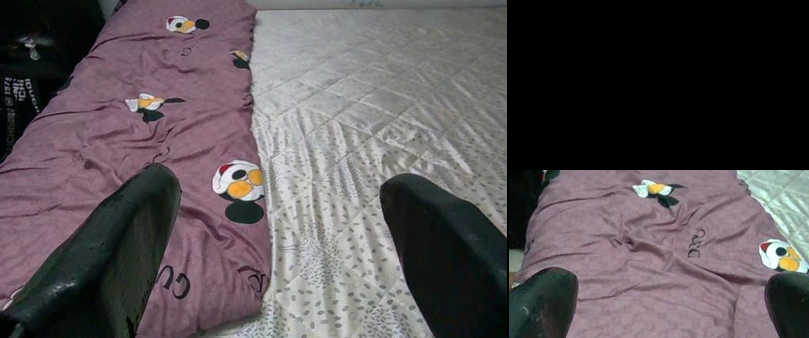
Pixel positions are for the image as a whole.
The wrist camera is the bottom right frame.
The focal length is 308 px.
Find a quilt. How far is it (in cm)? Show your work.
Pixel: (659, 273)
Edge pixels: (522, 266), (764, 266)
Span in pixels = 764 - 522 = 242 px
Real span ≈ 44.1 cm
Depth = focal length × real span / span in pixels = 308 × 44.1 / 242 = 56.1 cm
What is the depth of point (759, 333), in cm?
38.0
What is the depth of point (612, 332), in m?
0.435
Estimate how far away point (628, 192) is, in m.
0.701
